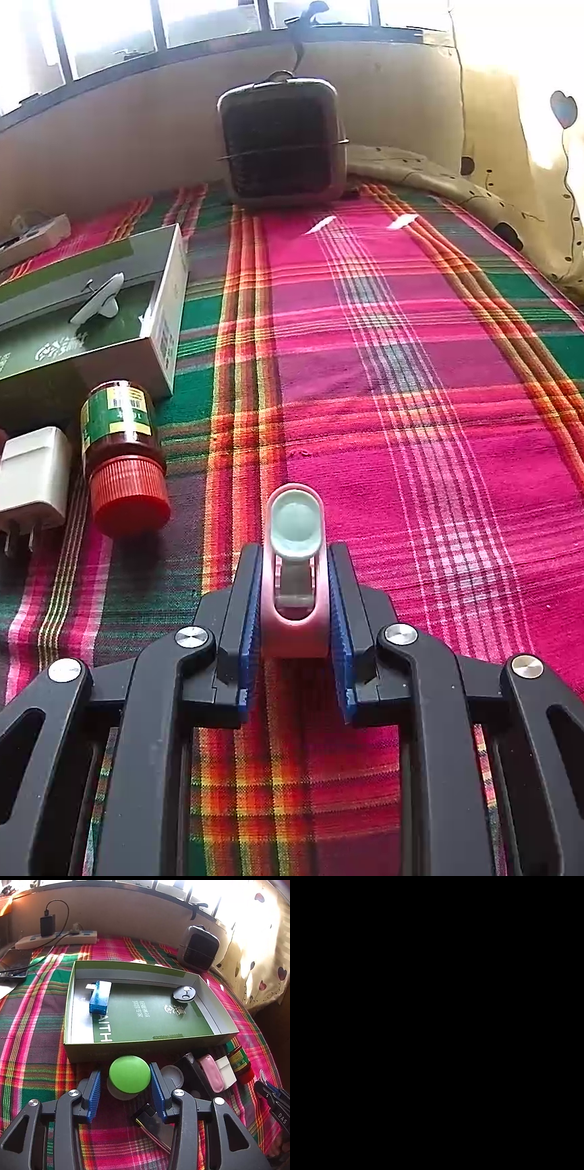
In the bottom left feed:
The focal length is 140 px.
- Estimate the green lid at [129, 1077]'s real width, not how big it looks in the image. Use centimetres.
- 3.3 cm
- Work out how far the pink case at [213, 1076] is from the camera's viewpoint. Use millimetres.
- 125 mm
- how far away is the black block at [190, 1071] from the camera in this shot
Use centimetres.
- 12.1 cm
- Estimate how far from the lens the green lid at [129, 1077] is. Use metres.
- 0.101 m
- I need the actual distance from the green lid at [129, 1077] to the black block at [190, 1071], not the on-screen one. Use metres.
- 0.064 m
